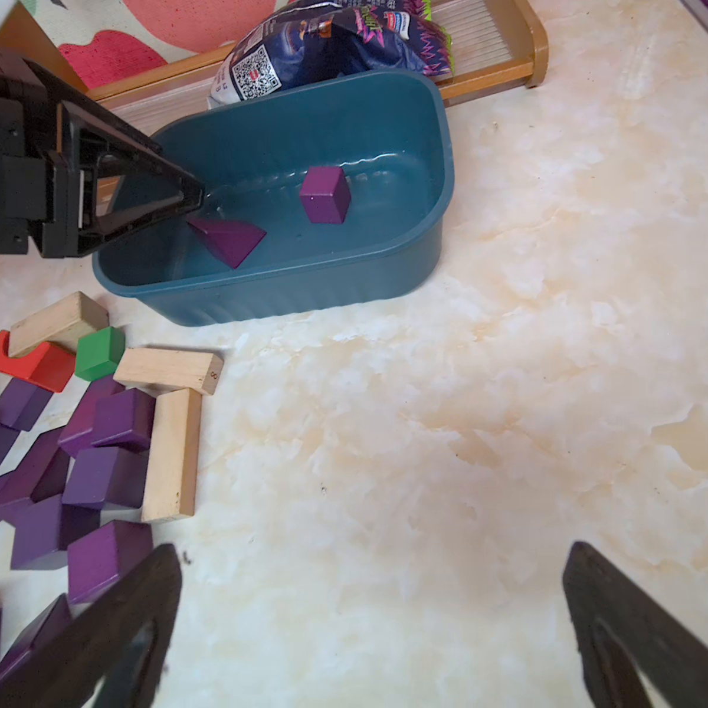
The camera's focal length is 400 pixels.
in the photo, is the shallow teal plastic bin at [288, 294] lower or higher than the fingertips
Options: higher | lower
higher
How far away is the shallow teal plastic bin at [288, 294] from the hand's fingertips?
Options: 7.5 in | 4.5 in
7.5 in
